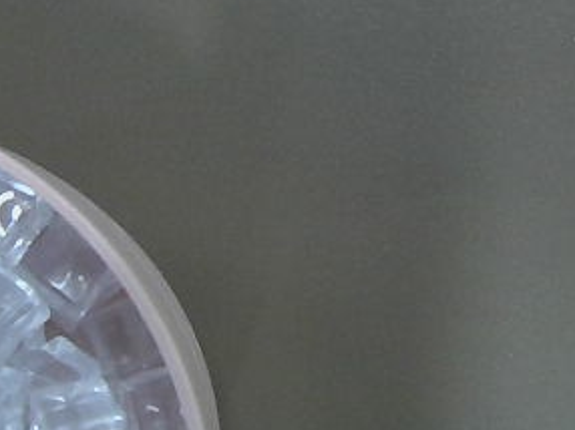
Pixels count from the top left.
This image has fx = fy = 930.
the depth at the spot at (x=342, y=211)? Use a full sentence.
From the lens, the spot at (x=342, y=211) is about 306 millimeters away.

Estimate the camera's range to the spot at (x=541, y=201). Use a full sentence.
From the viewpoint of this photo, the spot at (x=541, y=201) is 294 millimeters away.

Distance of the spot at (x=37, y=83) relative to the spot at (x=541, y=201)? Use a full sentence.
The actual distance between the spot at (x=541, y=201) and the spot at (x=37, y=83) is close to 174 millimeters.

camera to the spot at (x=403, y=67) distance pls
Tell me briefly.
The depth at the spot at (x=403, y=67) is 299 millimeters.

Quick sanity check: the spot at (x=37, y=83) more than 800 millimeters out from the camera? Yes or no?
No.

